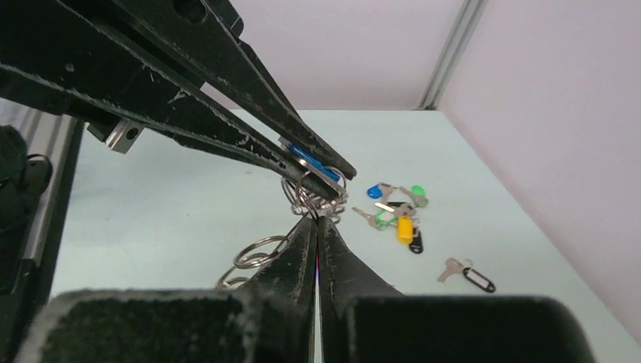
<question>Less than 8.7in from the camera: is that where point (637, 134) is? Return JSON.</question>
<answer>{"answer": false}</answer>
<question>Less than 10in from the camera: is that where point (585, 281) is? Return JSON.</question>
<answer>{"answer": false}</answer>
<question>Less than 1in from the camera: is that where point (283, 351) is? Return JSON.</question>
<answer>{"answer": false}</answer>
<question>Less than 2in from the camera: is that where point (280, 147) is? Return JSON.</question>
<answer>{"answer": false}</answer>
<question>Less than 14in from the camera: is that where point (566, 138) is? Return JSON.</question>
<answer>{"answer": false}</answer>
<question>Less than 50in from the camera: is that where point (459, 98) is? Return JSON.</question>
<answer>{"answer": true}</answer>
